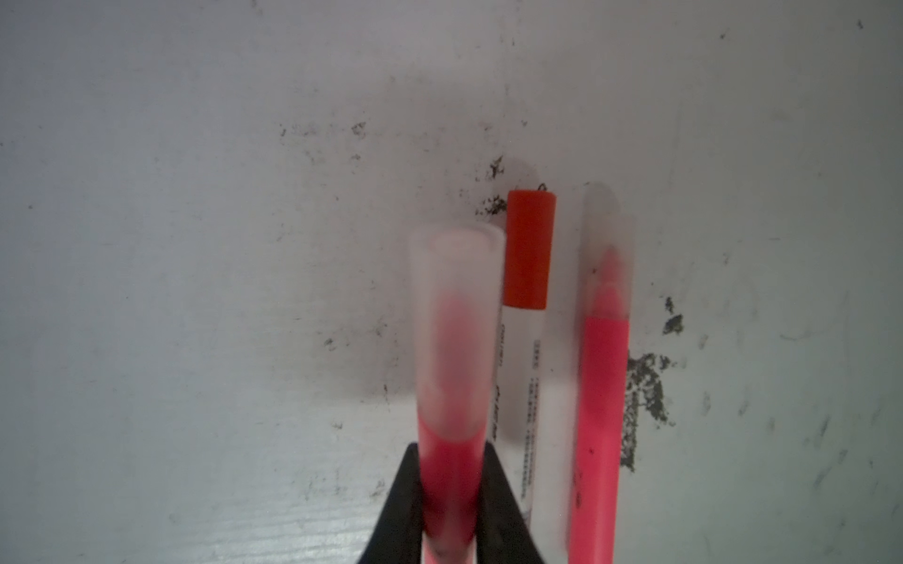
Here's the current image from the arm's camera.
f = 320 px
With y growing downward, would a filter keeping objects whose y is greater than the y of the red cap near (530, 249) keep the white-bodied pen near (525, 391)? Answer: Yes.
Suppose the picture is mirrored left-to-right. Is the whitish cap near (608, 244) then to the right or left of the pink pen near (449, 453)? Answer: Left.
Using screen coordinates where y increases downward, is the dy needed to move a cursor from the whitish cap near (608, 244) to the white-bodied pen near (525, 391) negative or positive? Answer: Positive.
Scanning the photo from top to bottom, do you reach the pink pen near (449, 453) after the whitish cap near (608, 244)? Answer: Yes.
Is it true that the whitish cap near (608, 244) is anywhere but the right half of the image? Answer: No.
